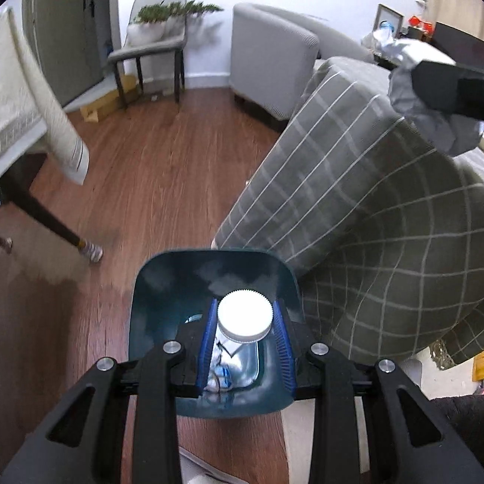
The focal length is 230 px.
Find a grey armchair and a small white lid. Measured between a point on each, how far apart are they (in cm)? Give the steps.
Grey armchair: pixel (264, 74), depth ≈ 81.6 cm
Small white lid: pixel (245, 313), depth ≈ 11.8 cm
Gap across the image ≈ 81.5 cm
Depth gap = 81.6 − 11.8 = 69.8 cm
Straight-line distance = √(gap across the image² + depth gap²) = √(81.5² + 69.8²) = 107.3 cm
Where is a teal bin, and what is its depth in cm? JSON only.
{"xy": [177, 283], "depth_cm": 38.7}
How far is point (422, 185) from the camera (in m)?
0.137
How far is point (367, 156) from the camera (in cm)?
16.5
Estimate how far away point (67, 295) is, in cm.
52.0
